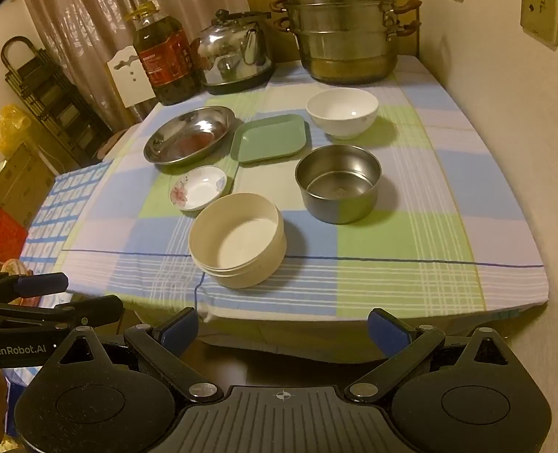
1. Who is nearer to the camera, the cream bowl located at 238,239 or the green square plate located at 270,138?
the cream bowl
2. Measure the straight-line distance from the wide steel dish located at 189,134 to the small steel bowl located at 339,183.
16 in
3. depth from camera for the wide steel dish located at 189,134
24 in
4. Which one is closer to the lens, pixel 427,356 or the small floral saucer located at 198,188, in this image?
pixel 427,356
